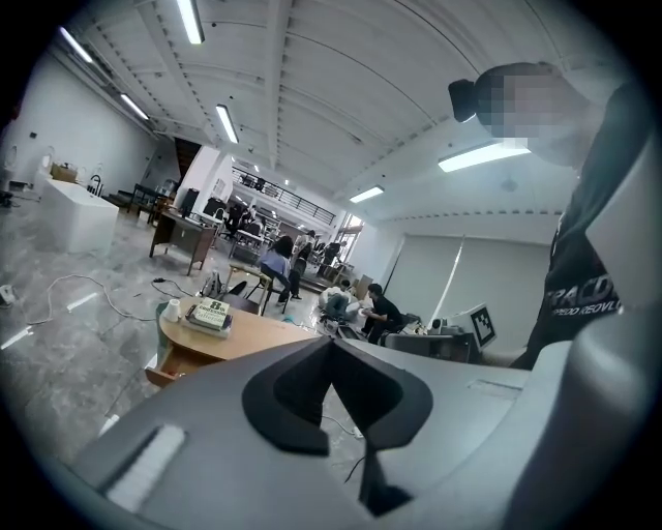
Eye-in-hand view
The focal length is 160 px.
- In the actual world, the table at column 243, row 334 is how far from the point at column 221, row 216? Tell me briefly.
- Around 4.35 meters, point to point.
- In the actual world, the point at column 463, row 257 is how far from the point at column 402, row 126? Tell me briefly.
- Around 2.63 meters, point to point.
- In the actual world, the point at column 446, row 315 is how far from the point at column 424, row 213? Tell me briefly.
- Around 2.33 meters, point to point.
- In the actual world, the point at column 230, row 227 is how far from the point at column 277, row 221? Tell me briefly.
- Around 1.64 meters, point to point.
